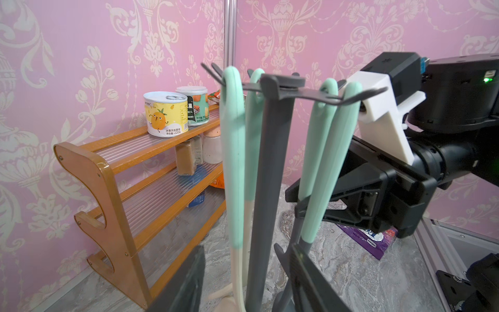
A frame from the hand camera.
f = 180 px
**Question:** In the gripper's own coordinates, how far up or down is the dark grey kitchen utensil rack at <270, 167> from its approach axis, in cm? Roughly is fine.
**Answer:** 3 cm up

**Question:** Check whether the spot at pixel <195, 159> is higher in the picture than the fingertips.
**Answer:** Yep

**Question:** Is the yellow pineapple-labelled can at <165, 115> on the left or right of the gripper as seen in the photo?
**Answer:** Left

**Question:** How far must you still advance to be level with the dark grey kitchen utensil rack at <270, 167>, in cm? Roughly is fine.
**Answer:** 4 cm

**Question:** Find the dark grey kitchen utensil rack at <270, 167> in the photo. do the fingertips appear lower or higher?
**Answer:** Lower

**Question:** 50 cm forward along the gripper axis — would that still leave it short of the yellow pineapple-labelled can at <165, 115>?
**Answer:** Nope

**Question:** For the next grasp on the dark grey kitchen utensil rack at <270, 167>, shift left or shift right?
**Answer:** Right

